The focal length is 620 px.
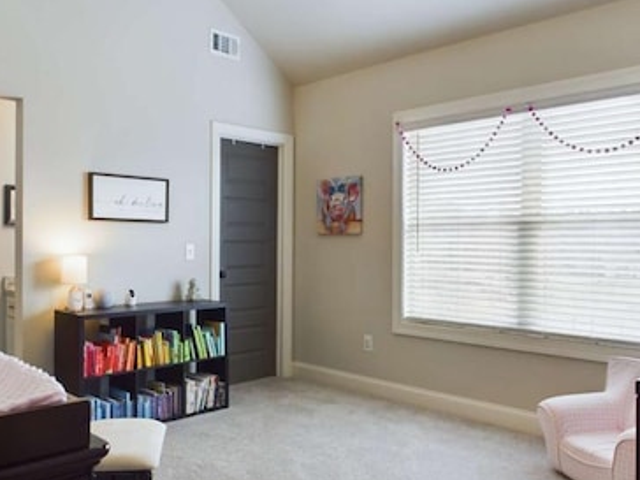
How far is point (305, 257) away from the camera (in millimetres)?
5401

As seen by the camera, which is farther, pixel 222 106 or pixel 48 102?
pixel 222 106

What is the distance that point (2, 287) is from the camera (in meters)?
4.78

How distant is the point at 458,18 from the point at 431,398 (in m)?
2.62

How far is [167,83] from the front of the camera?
14.7 ft

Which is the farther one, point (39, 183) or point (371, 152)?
point (371, 152)

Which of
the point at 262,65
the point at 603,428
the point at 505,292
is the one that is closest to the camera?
the point at 603,428

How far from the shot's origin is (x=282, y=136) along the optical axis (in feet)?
17.6

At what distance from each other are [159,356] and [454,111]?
263 cm

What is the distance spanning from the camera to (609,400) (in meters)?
3.37

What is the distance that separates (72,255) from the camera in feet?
12.8

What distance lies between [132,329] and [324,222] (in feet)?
6.03

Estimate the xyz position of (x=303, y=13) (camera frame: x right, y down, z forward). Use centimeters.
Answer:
(-13, -169, 462)

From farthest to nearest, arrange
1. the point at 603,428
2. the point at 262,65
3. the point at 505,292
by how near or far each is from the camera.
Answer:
the point at 262,65, the point at 505,292, the point at 603,428

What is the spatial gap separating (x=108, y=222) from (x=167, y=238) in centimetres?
50

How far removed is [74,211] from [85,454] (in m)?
3.41

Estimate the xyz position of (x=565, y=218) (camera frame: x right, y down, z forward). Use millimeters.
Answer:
(1488, -130, 3921)

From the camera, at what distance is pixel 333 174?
5.18 m

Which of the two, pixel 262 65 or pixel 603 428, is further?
pixel 262 65

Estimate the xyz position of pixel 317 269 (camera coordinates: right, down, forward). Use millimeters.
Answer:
(-33, 254, 5308)

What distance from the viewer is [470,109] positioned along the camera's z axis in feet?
14.2

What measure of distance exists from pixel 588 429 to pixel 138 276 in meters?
2.95

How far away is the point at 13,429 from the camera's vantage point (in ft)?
2.60
